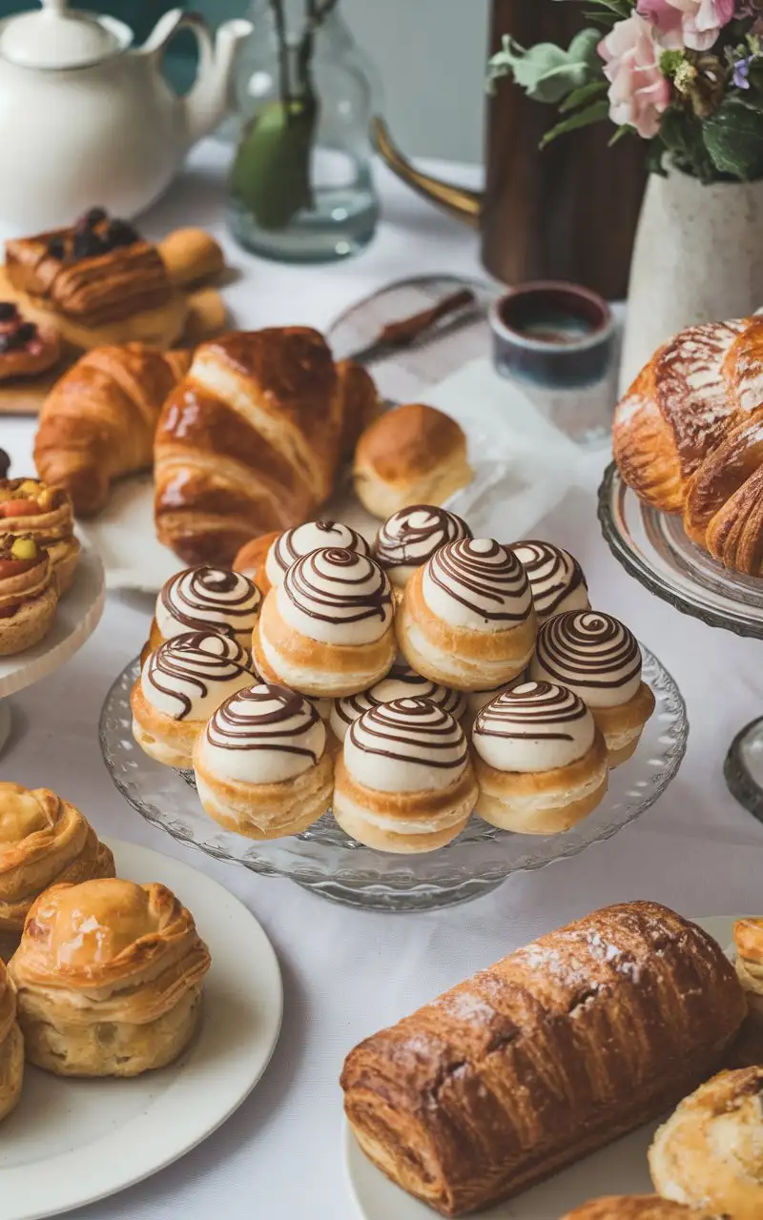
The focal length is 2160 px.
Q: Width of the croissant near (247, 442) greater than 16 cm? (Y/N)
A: N
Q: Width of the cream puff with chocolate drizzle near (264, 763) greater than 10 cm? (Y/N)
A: N
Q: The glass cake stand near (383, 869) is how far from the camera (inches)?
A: Somewhere near 35.1 in.
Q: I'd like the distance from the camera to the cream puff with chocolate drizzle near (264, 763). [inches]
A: It's 33.6 in away.
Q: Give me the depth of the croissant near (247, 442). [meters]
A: I'd estimate 1.147 m.
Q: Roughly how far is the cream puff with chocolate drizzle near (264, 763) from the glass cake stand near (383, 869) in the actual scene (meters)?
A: Estimated: 0.076 m.
